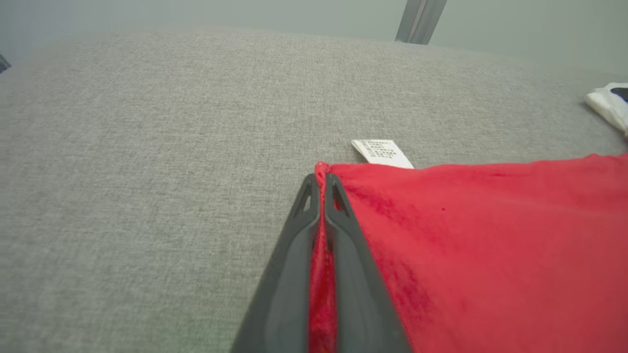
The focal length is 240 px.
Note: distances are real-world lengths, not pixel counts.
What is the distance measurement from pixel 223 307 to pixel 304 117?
11.2 cm

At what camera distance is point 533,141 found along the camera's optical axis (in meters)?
0.157

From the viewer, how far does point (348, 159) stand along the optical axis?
0.444 feet

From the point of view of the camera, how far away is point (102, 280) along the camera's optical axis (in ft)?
0.300

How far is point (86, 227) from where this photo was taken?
4.08 inches

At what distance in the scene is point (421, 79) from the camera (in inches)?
7.83

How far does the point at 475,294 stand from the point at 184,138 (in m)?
0.161

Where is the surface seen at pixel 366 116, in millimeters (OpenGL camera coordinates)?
(35, 34, -160)

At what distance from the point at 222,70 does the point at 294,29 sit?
413mm

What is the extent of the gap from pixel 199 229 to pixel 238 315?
0.132ft

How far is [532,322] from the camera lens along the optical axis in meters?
0.086

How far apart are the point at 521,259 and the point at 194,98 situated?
201 millimetres

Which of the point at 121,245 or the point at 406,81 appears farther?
the point at 406,81

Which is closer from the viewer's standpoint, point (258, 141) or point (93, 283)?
point (93, 283)

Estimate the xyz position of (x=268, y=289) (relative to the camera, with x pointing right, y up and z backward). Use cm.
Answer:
(-1.1, -3.0, -5.8)

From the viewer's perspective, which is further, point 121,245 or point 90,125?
point 90,125

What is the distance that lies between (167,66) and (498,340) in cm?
25.6

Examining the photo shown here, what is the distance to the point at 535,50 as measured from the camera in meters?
0.550

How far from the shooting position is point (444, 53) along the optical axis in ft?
0.803

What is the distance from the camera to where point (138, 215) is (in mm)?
109

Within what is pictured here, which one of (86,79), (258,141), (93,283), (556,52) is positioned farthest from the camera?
(556,52)

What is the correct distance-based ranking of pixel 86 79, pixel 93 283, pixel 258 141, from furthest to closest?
pixel 86 79 → pixel 258 141 → pixel 93 283

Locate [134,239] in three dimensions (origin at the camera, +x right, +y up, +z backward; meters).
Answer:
(-0.078, -0.032, -0.102)
